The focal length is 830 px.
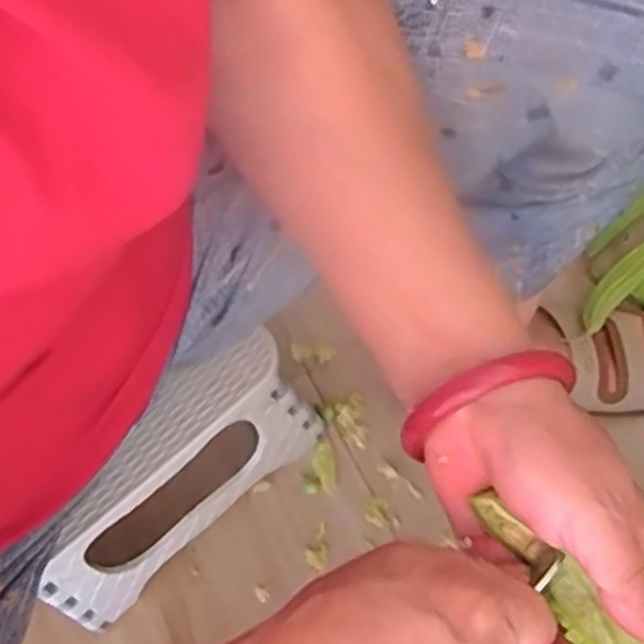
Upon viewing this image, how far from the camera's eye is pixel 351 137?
32.9 centimetres

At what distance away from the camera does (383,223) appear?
0.32 meters

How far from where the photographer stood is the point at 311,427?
65.5 cm

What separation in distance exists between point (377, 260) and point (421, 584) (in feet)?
0.41

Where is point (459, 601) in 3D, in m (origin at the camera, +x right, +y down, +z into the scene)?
(0.047, 0.095, 0.274)

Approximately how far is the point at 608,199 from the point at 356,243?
0.17m

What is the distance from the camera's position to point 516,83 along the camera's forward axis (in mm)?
367

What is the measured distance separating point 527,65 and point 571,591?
0.22m

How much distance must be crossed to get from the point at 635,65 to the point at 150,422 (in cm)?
33.2

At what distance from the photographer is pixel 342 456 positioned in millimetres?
690

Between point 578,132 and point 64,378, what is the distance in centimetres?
24.9

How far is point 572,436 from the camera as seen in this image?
298mm

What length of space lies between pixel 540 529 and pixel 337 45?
0.657ft

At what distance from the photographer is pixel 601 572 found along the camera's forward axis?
11.34 inches

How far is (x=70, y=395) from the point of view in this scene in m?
0.33

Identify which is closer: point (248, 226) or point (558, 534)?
point (558, 534)

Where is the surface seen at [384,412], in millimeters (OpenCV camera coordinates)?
(53, 76, 688)

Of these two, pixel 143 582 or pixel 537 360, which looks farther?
pixel 143 582

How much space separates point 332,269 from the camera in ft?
1.14

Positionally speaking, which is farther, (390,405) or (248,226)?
(390,405)

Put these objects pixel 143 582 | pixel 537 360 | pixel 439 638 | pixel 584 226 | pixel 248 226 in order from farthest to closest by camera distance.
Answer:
pixel 143 582 > pixel 584 226 > pixel 248 226 > pixel 537 360 > pixel 439 638

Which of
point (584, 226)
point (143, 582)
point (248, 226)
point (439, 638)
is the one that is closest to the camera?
point (439, 638)

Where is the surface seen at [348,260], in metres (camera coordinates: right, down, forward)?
(0.011, -0.025, 0.336)
